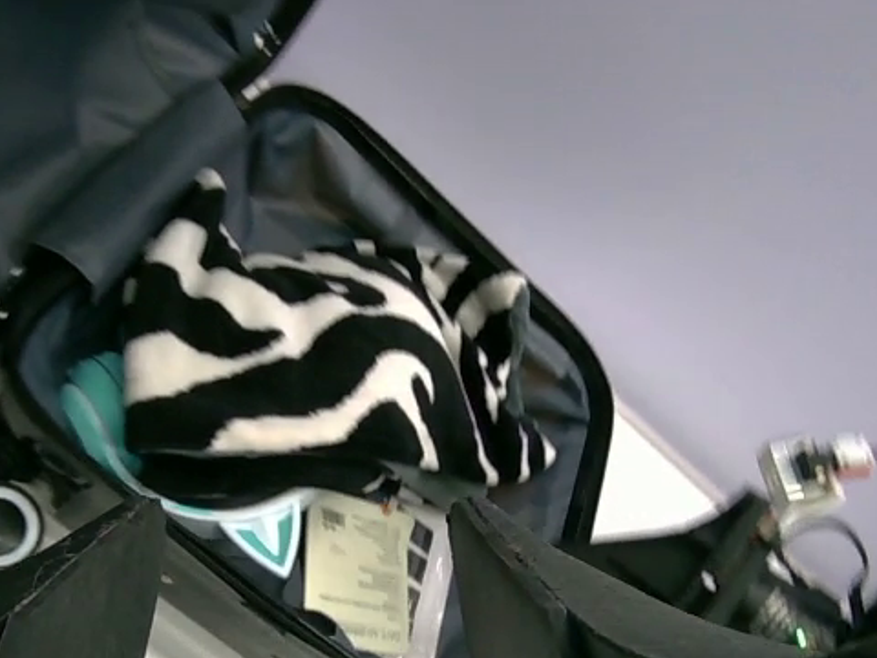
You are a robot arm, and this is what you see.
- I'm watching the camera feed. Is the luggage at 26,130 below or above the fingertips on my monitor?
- Above.
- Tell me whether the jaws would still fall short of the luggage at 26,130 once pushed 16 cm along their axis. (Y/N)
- Y.
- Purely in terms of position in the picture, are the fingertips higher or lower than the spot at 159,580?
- Higher.
